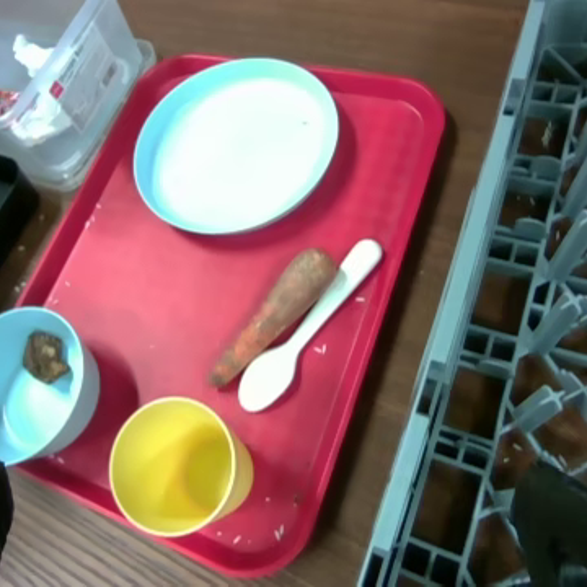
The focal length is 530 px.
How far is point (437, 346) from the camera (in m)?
0.273
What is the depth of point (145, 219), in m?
0.475
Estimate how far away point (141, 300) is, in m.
0.443
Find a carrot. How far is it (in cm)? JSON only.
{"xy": [302, 284], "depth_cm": 37.9}
